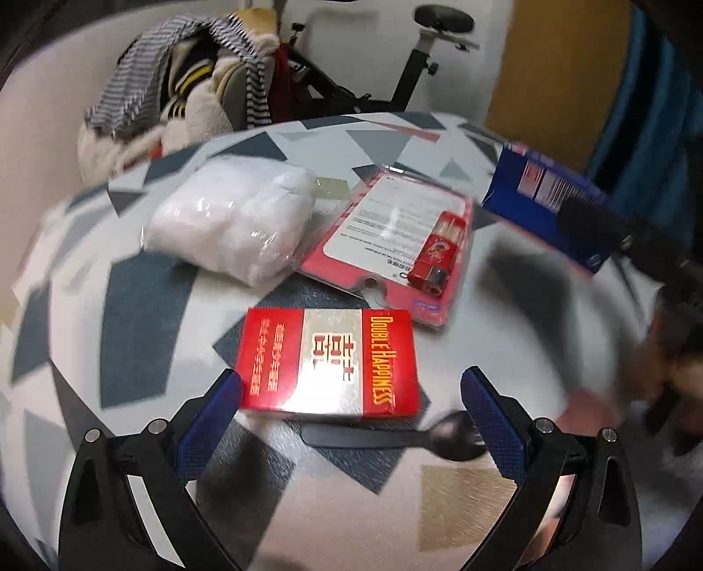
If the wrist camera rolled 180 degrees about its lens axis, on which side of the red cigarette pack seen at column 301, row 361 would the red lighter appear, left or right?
left

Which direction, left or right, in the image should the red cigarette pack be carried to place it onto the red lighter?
right

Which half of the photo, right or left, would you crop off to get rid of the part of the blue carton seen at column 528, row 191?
right

